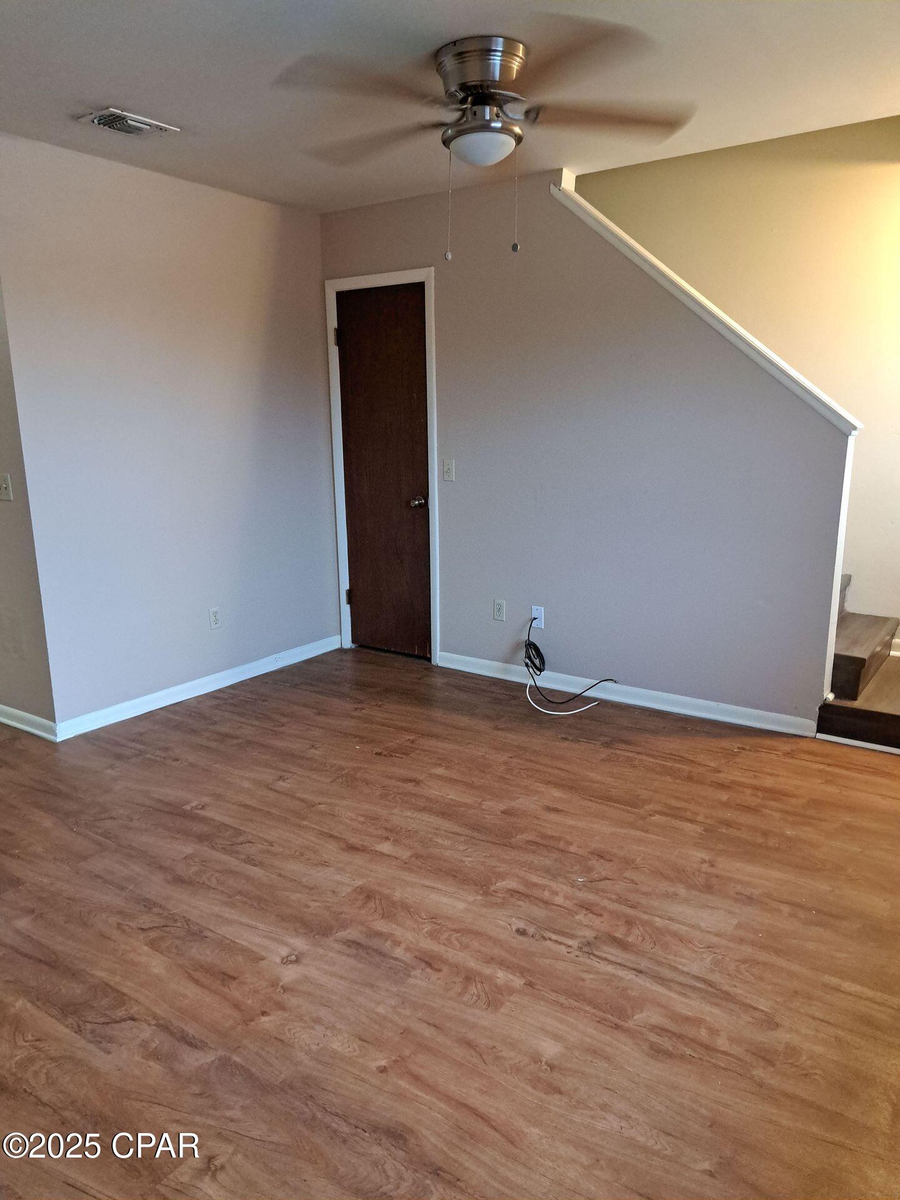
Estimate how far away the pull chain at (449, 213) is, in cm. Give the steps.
Endpoints: (449, 151), (448, 262)
Actual size ≈ 36.1 cm
Size in pixels = √((449 − 448)² + (262 − 151)²) = 111 px
Focal length ≈ 830 px
Distance = focal length × actual size / size in pixels = 830 × 36.1 / 111 = 269.9 cm
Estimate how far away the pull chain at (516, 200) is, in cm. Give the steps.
Endpoints: (515, 148), (515, 253)
Actual size ≈ 32.8 cm
Size in pixels = 253 − 148 = 105 px
Distance = focal length × actual size / size in pixels = 830 × 32.8 / 105 = 259.3 cm
